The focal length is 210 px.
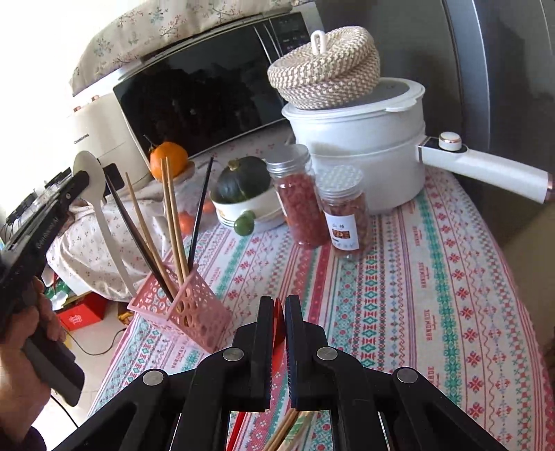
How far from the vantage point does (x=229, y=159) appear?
608 mm

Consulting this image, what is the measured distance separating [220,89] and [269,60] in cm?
12.5

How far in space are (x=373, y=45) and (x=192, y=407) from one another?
0.405m

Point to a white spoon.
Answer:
[91, 180]

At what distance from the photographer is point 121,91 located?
1.368ft

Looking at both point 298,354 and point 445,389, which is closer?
point 298,354

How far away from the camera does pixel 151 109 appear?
46.5cm

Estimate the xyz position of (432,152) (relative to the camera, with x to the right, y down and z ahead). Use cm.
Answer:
(21.6, -11.5, 30.4)

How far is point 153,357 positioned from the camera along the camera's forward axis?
1.026ft

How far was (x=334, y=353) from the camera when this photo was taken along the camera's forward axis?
0.078 meters

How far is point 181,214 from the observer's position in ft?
1.703

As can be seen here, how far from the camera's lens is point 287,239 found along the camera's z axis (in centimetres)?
42.5

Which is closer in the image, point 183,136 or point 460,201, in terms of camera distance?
point 460,201

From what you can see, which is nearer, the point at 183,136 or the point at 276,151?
the point at 276,151

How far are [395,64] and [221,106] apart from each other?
42.4 centimetres

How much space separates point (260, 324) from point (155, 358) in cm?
31.1

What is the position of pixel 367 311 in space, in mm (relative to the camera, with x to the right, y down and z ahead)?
(104, 92, 281)

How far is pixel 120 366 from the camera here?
1.012ft

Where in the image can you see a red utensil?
(278,324)
